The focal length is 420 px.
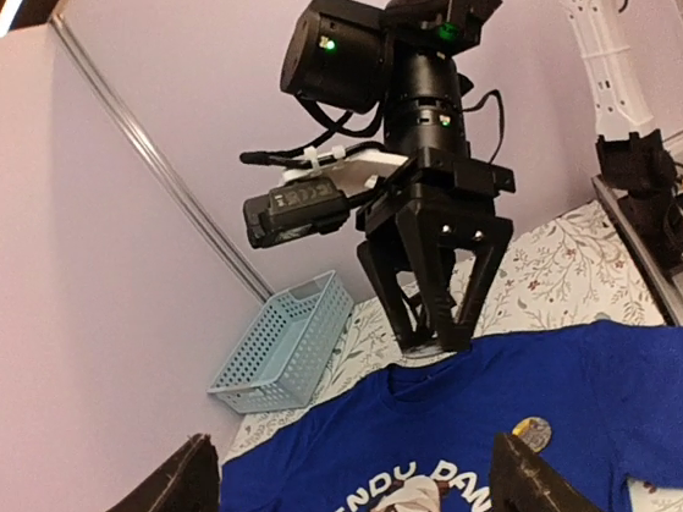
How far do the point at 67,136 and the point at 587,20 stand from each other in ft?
2.93

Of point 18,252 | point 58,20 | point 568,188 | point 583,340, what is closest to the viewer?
point 583,340

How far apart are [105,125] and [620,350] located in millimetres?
991

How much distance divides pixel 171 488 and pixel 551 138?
0.72 meters

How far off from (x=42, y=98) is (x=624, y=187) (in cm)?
101.4

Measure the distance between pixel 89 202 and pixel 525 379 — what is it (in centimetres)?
77.7

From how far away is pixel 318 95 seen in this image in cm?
25.0

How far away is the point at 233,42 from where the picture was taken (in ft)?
2.22

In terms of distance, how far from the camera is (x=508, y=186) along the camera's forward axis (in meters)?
0.22

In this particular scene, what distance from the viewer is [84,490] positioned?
0.48 metres

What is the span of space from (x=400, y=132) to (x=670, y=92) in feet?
2.03

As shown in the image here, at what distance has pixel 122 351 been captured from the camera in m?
0.64

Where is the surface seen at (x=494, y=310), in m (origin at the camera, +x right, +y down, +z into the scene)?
(0.217, 0.079, 0.563)

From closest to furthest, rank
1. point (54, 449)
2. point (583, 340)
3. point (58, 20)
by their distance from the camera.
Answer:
point (583, 340) → point (54, 449) → point (58, 20)

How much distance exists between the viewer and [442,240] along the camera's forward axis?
21.3cm

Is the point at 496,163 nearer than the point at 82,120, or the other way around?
the point at 496,163

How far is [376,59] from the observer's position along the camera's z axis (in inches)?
9.52

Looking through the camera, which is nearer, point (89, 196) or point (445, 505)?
point (445, 505)

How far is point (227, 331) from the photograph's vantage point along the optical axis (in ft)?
2.80

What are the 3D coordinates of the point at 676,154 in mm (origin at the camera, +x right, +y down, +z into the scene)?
(550, -164, 518)

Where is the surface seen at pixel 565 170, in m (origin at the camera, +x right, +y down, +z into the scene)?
(0.390, -0.148, 0.645)

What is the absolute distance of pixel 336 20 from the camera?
0.769 feet

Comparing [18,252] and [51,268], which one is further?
[51,268]
